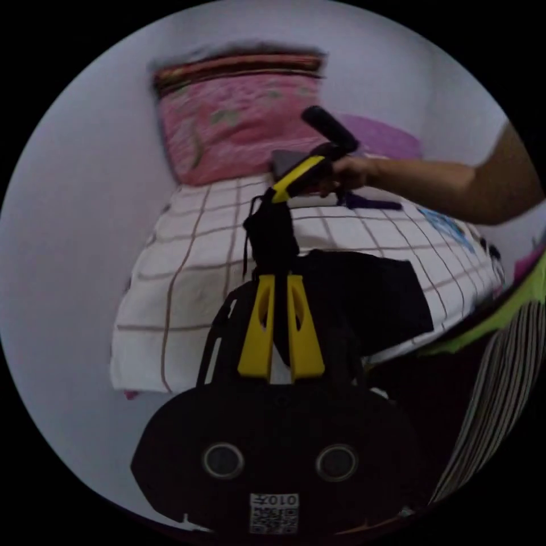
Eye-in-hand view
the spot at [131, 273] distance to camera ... 50.1 centimeters.
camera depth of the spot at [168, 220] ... 73.4 centimeters.
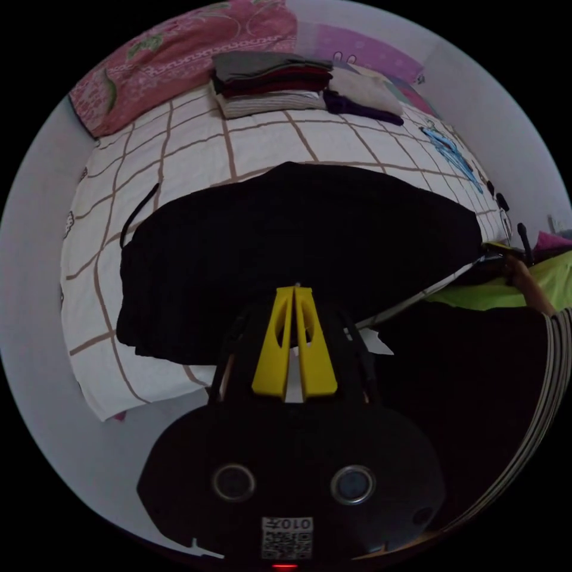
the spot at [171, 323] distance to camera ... 27.7 centimeters.
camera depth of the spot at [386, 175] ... 35.6 centimeters.
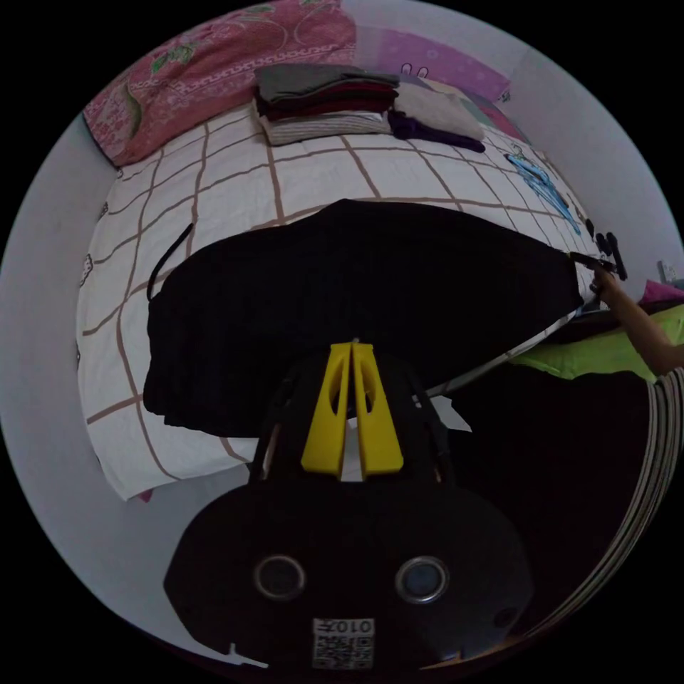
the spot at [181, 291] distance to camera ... 27.7 centimeters.
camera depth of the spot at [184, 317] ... 27.8 centimeters.
